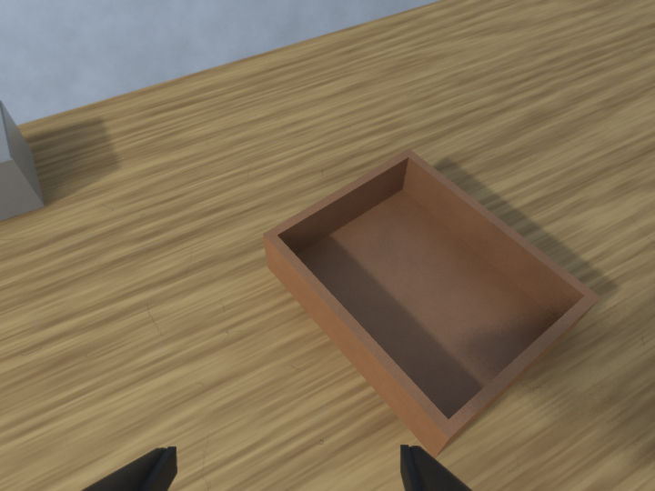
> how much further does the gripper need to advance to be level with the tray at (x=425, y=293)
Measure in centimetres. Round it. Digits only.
14
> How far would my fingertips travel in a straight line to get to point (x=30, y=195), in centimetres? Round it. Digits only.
23
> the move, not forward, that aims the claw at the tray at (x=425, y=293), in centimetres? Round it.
right 5 and up 1
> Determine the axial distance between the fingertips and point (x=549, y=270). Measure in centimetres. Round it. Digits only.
12
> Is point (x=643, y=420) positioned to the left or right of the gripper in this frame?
right
